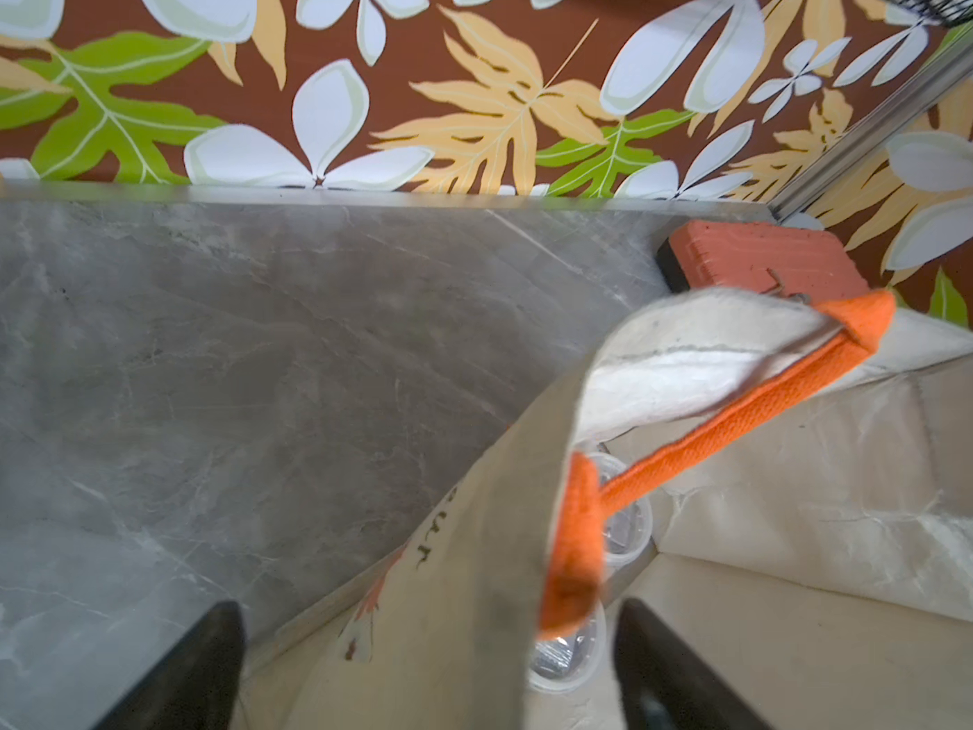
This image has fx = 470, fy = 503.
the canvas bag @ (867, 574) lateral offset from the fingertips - Right by 233 mm
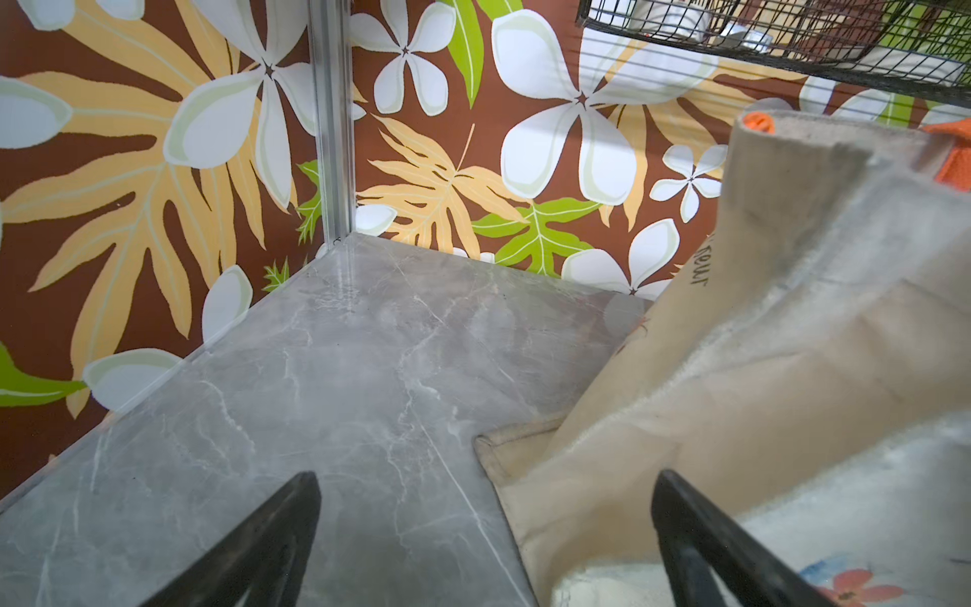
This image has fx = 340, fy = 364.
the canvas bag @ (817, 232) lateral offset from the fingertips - Right by 85 mm
